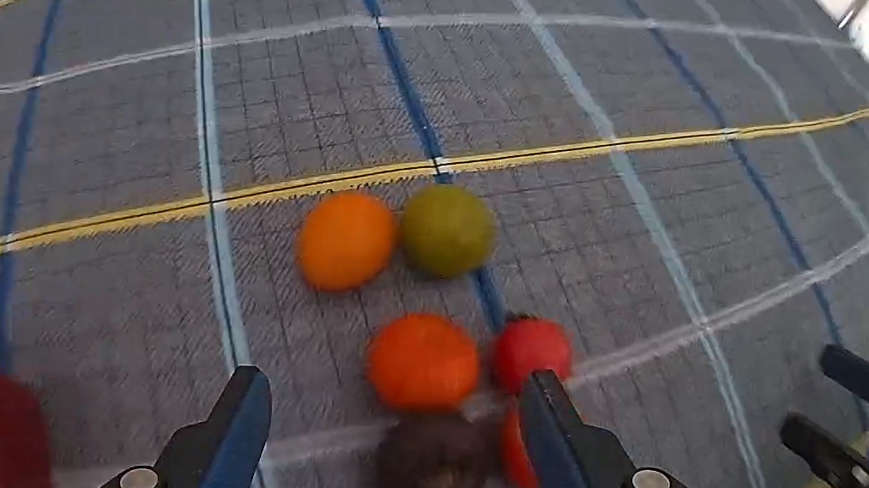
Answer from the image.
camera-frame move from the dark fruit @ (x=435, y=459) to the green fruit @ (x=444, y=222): 6 mm to the right, 75 mm up and 39 mm forward
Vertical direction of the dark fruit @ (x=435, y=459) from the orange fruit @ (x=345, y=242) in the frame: down
